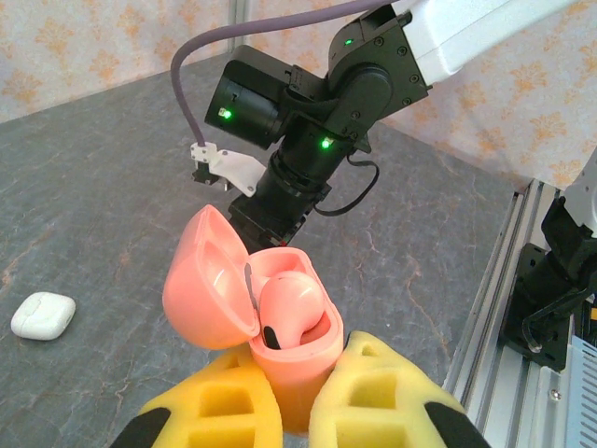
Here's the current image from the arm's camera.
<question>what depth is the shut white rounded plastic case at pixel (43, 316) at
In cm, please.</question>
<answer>33.4 centimetres.</answer>
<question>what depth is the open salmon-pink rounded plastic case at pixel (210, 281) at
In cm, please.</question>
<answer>7.3 centimetres.</answer>
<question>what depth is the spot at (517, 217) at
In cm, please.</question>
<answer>60.7 centimetres.</answer>
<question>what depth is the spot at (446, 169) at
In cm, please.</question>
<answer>67.0 centimetres.</answer>
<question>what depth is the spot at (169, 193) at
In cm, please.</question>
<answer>50.4 centimetres.</answer>
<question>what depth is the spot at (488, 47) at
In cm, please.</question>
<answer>24.7 centimetres.</answer>
